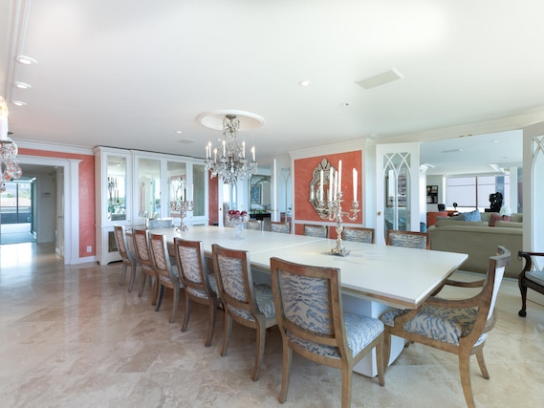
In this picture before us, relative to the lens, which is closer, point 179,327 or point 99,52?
point 99,52

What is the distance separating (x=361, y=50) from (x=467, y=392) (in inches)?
87.7

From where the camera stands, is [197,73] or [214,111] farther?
[214,111]

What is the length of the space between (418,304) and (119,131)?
4.53 m

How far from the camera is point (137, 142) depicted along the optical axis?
501 centimetres

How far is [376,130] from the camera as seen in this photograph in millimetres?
4205

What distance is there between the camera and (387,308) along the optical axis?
6.11 ft

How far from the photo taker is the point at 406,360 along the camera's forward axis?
6.47 feet

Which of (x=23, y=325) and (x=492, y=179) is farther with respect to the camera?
(x=492, y=179)

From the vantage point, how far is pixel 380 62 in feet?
6.76

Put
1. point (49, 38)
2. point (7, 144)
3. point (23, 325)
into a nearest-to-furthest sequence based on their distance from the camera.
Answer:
point (7, 144)
point (49, 38)
point (23, 325)

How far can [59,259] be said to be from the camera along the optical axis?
229 inches

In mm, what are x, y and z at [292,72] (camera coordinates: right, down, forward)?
(173, -1113, 2247)

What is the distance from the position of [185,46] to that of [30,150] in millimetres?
4856

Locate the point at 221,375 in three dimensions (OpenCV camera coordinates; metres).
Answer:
(-0.35, 1.19, 1.88)

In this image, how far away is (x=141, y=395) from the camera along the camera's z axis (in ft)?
5.58

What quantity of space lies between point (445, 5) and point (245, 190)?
7494 mm

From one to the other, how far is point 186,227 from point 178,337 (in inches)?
84.4

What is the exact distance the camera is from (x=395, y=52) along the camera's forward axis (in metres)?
1.91

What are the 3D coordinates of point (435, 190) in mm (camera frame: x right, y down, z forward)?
(7063, -580, 11272)

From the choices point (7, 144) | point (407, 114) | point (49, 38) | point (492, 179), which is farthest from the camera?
point (492, 179)

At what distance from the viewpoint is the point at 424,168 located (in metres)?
8.23

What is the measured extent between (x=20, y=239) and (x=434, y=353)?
37.9 feet
